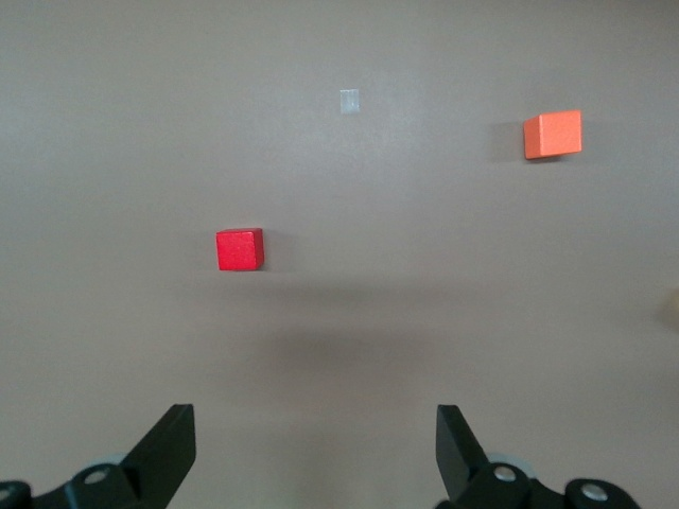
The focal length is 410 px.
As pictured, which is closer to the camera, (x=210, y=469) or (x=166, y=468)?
(x=166, y=468)

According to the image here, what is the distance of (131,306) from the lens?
58.6 centimetres

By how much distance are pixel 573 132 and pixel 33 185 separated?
0.71m

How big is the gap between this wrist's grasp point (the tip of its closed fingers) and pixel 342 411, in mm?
470

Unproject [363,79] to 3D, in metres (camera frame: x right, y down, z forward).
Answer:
(0.026, -0.233, 0.528)

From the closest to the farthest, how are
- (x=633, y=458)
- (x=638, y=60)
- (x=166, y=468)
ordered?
(x=166, y=468), (x=638, y=60), (x=633, y=458)

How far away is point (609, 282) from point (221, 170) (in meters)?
0.55

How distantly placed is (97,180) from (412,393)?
0.53 metres

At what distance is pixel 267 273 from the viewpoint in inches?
22.58

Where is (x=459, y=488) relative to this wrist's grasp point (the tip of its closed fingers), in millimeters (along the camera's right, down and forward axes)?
(45, 6, -43)

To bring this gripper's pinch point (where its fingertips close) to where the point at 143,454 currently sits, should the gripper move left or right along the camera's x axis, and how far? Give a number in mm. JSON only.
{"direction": "left", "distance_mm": 46}

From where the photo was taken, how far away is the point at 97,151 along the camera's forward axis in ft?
1.81

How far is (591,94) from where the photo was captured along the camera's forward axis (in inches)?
20.67

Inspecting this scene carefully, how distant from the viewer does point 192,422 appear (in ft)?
0.52

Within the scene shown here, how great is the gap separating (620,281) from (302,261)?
0.44 meters

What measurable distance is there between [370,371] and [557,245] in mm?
313

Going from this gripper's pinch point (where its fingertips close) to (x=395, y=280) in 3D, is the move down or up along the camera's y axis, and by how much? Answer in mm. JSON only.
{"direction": "up", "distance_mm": 33}

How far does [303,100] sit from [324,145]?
0.06m

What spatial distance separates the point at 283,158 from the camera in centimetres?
54.8

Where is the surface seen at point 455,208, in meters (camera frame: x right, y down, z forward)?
(0.152, -0.068, 0.553)

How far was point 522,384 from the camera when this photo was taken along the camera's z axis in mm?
591

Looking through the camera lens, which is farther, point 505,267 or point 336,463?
point 336,463

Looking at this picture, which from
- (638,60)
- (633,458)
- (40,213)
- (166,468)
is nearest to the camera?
(166,468)

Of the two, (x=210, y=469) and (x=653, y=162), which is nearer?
(x=653, y=162)

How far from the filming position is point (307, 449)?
24.25 inches

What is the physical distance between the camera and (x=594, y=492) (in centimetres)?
9.4

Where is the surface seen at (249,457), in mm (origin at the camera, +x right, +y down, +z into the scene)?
(-141, 301, 620)
